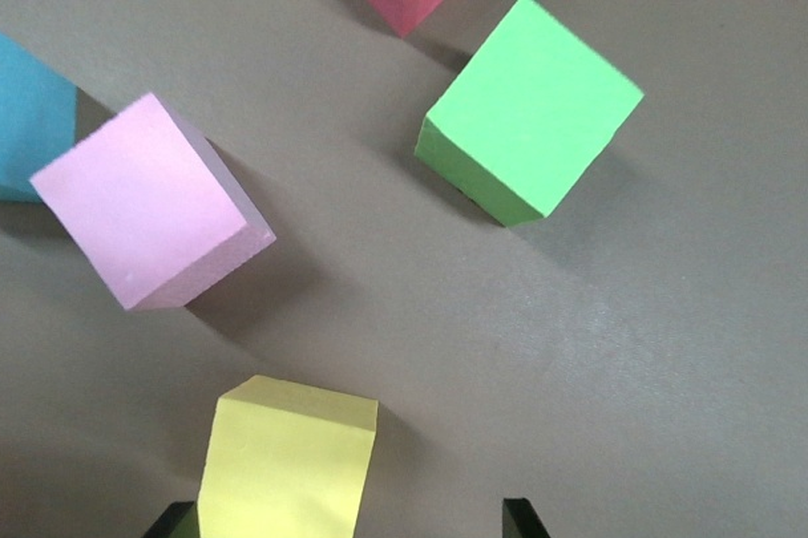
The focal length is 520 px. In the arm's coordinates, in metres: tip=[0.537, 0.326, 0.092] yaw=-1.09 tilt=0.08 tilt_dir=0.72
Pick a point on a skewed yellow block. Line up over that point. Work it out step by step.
Skewed yellow block: at (290, 448)
Going straight down, the gripper lands at: (359, 469)
Offset right in the picture ~ -0.027 m
Offset up in the picture ~ 0.009 m
Picture right, in the arm's axes = (cos(yaw), sin(yaw)) = (cos(-1.09), sin(-1.09)) = (0.462, -0.887)
Picture up, in the arm's axes = (-sin(yaw), cos(yaw)) = (0.887, 0.462)
Move = offset right * picture right + offset up * picture up = -0.027 * (0.462, -0.887) + 0.009 * (0.887, 0.462) = (-0.004, 0.028) m
Goal = tip + move = (0.537, 0.326) + (-0.004, 0.028) = (0.533, 0.354) m
Distance to move = sqrt((-0.004)**2 + 0.028**2) = 0.028 m
Lined up before the move (within 0.02 m)? 0.028 >= 0.02, so no
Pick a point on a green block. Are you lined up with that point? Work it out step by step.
Green block: at (537, 102)
Going straight down, the gripper lands at: (359, 469)
Offset right in the picture ~ 0.069 m
Offset up in the picture ~ 0.141 m
Picture right, in the arm's axes = (cos(yaw), sin(yaw)) = (cos(-1.09), sin(-1.09)) = (0.462, -0.887)
Picture up, in the arm's axes = (-sin(yaw), cos(yaw)) = (0.887, 0.462)
Move = offset right * picture right + offset up * picture up = 0.069 * (0.462, -0.887) + 0.141 * (0.887, 0.462) = (0.157, 0.004) m
Goal = tip + move = (0.537, 0.326) + (0.157, 0.004) = (0.694, 0.330) m
Distance to move = sqrt(0.157**2 + 0.004**2) = 0.157 m
Lined up (within 0.02 m)? 0.157 >= 0.02, so no
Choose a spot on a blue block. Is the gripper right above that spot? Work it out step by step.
Blue block: at (15, 102)
Going straight down, the gripper lands at: (359, 469)
Offset right in the picture ~ -0.145 m
Offset up in the picture ~ 0.151 m
Picture right, in the arm's axes = (cos(yaw), sin(yaw)) = (cos(-1.09), sin(-1.09)) = (0.462, -0.887)
Picture up, in the arm's axes = (-sin(yaw), cos(yaw)) = (0.887, 0.462)
Move = offset right * picture right + offset up * picture up = -0.145 * (0.462, -0.887) + 0.151 * (0.887, 0.462) = (0.067, 0.198) m
Goal = tip + move = (0.537, 0.326) + (0.067, 0.198) = (0.604, 0.524) m
Distance to move = sqrt(0.067**2 + 0.198**2) = 0.209 m
Lined up (within 0.02 m)? 0.209 >= 0.02, so no
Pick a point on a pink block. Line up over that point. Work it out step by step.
Pink block: at (145, 195)
Going straight down, the gripper lands at: (359, 469)
Offset right in the picture ~ -0.081 m
Offset up in the picture ~ 0.108 m
Picture right, in the arm's axes = (cos(yaw), sin(yaw)) = (cos(-1.09), sin(-1.09)) = (0.462, -0.887)
Picture up, in the arm's axes = (-sin(yaw), cos(yaw)) = (0.887, 0.462)
Move = offset right * picture right + offset up * picture up = -0.081 * (0.462, -0.887) + 0.108 * (0.887, 0.462) = (0.058, 0.122) m
Goal = tip + move = (0.537, 0.326) + (0.058, 0.122) = (0.595, 0.448) m
Distance to move = sqrt(0.058**2 + 0.122**2) = 0.135 m
Lined up before the move (within 0.02 m)? 0.135 >= 0.02, so no
